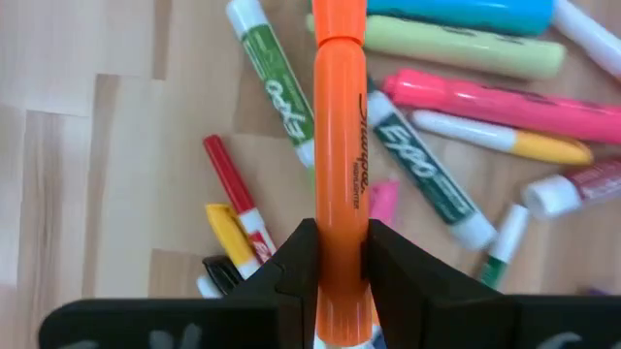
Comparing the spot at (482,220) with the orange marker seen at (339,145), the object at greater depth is the spot at (482,220).
